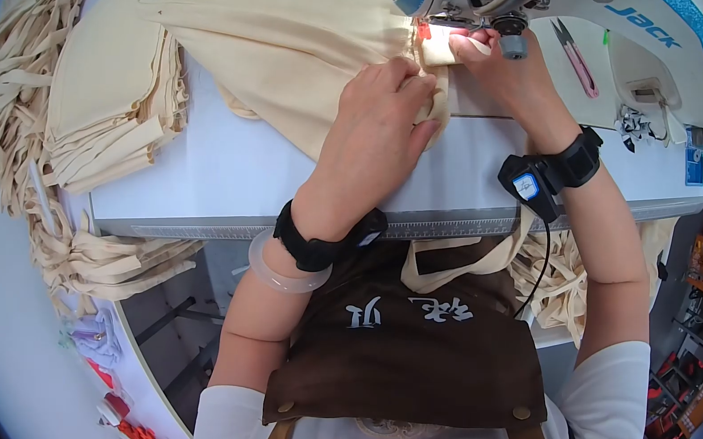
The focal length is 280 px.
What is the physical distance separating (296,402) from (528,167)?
255mm

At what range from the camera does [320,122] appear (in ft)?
0.775

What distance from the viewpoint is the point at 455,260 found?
398 millimetres

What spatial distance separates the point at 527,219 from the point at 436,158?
0.377 ft

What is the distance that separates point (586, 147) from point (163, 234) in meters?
0.492

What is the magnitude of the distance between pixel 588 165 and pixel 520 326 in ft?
0.569

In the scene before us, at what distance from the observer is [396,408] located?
147 millimetres

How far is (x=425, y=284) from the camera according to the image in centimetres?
31.6

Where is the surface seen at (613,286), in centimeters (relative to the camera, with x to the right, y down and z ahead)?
(26.4, 7.4, 17.6)

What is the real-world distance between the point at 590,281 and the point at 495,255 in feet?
0.435

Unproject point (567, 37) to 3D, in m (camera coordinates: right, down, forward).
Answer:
(0.253, -0.210, 0.190)

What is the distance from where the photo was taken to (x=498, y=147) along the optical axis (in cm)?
23.8

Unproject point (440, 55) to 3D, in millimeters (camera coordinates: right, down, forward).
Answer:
(81, -151, 210)

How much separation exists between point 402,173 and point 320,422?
0.201 metres

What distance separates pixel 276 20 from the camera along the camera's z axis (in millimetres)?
185

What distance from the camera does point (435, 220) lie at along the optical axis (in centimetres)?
26.7

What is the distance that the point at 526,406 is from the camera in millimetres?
141

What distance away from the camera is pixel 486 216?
0.258 meters

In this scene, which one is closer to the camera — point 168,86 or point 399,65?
point 399,65
